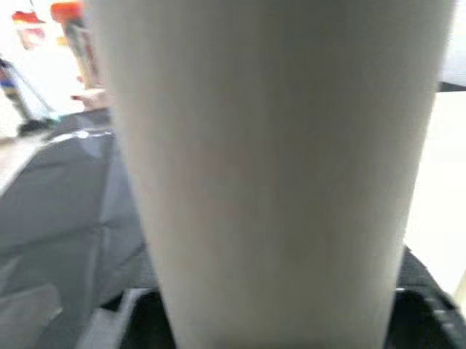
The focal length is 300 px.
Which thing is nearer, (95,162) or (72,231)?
(72,231)

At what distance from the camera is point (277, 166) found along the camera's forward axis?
44 mm

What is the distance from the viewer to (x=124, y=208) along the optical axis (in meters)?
0.338

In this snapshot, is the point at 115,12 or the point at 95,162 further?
the point at 95,162

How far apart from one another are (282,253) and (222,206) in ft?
0.043

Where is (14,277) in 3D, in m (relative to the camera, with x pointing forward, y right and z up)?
(0.260, -0.194, -0.093)

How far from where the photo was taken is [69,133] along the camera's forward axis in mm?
590

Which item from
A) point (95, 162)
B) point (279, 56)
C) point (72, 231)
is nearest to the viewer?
point (279, 56)

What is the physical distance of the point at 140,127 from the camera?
0.047 metres

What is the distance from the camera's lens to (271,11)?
36 millimetres

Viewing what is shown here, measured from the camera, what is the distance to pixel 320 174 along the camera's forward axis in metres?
0.044

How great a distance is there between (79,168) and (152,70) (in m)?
0.459

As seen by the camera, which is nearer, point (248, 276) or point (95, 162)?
point (248, 276)

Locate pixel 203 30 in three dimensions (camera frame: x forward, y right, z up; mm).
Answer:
(38, -4, 18)

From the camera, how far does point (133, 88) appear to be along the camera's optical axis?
1.75 inches

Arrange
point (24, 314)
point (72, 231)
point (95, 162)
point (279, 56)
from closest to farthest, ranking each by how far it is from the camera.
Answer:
point (279, 56), point (24, 314), point (72, 231), point (95, 162)

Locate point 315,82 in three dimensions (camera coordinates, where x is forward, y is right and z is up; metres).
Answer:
(0.039, 0.011, 0.012)

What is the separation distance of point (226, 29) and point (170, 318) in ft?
0.181

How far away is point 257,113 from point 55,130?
0.695m

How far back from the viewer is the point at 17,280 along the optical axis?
0.256 m

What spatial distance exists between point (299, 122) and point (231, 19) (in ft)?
0.052

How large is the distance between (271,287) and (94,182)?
1.309 feet

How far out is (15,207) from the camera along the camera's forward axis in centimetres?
36.3
